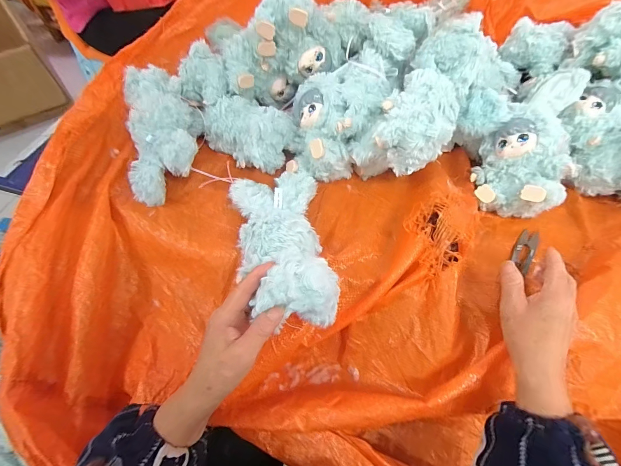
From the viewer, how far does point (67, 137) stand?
423mm

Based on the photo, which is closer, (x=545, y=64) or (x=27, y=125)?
(x=545, y=64)

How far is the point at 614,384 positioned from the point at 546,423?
166 mm

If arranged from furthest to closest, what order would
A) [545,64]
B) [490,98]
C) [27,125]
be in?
1. [27,125]
2. [545,64]
3. [490,98]

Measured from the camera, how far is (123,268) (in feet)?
1.415

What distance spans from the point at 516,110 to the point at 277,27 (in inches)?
13.83

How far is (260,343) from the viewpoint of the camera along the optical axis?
281 millimetres

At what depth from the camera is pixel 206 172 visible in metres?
0.467

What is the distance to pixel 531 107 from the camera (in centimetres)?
40.8

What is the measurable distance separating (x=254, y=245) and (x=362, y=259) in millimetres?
143

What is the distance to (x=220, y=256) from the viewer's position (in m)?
0.398

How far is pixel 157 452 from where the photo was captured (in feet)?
0.857

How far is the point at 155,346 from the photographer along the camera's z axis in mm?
386

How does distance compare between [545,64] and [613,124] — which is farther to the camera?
[545,64]

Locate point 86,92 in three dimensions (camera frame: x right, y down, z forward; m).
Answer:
(-0.341, -0.215, 0.456)

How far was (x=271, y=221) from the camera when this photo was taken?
34.1 cm

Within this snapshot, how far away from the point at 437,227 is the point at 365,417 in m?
0.231

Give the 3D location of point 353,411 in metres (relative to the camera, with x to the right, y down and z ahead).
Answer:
(0.048, 0.199, 0.334)

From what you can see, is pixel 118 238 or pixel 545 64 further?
pixel 545 64

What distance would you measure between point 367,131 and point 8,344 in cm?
49.1

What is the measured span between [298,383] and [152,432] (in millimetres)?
178

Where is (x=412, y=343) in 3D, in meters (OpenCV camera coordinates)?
(0.124, 0.135, 0.365)

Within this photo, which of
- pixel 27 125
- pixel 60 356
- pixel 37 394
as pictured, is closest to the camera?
pixel 37 394
